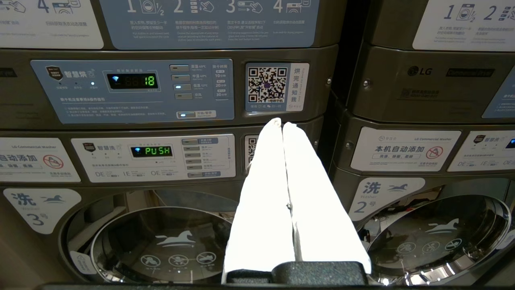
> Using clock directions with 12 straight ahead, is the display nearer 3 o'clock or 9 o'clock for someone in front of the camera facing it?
3 o'clock
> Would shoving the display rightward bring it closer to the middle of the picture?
Yes
